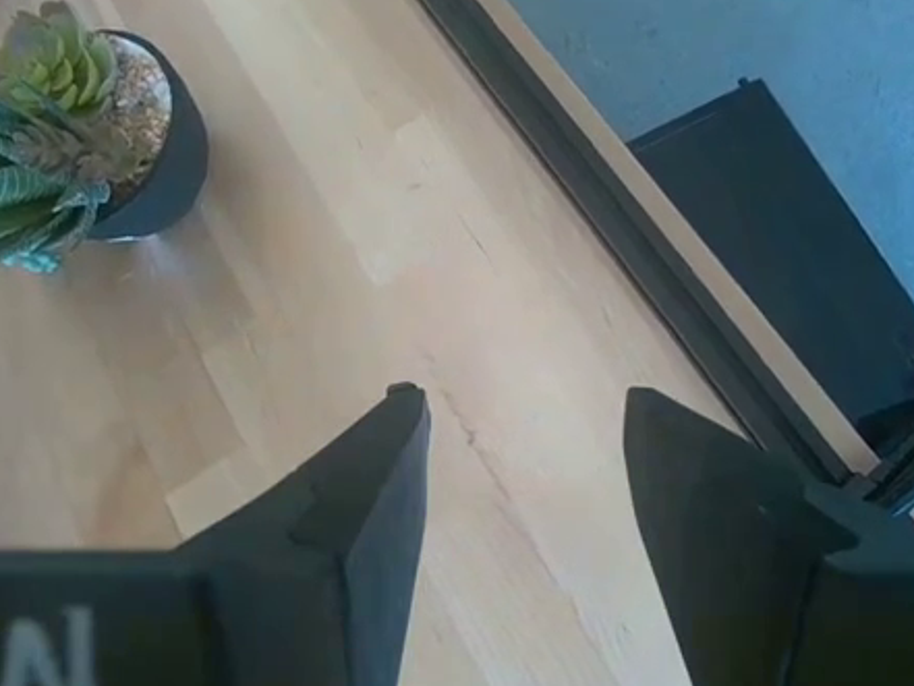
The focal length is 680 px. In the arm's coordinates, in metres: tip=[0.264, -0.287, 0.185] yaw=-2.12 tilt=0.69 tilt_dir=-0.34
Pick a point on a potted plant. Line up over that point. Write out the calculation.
Potted plant: at (71, 150)
Going straight down, the gripper lands at: (558, 502)
Offset right in the image ≈ -0.189 m
Offset up in the image ≈ 0.136 m
Image right, in the arm's axes = (cos(yaw), sin(yaw)) = (cos(-2.12), sin(-2.12)) = (-0.522, -0.853)
Image up, in the arm's axes = (-sin(yaw), cos(yaw)) = (0.853, -0.522)
Move = offset right × image right + offset up × image up = -0.189 × (-0.522, -0.853) + 0.136 × (0.853, -0.522) = (0.215, 0.090) m
Target = tip + move = (0.264, -0.287) + (0.215, 0.090) = (0.479, -0.197) m
Length of the move = √(0.215² + 0.090²) = 0.233 m
Lined up before the move (within 0.02 m)? 0.233 ≥ 0.02, so no
